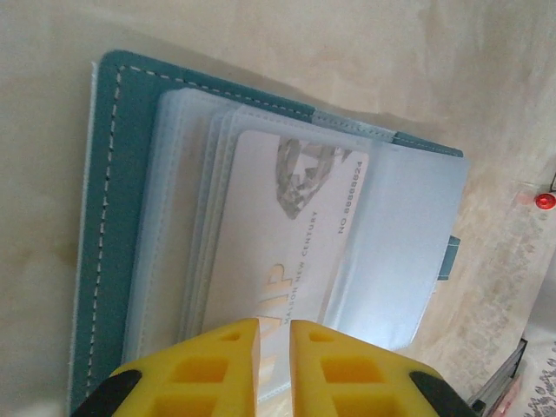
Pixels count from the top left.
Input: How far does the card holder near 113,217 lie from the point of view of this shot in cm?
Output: 7.1
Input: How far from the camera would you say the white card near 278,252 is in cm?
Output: 9.5
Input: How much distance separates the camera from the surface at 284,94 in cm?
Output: 9.7
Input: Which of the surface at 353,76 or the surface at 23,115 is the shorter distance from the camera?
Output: surface at 23,115
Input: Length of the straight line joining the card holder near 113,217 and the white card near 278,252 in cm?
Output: 4.4
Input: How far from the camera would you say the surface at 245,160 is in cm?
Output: 7.8
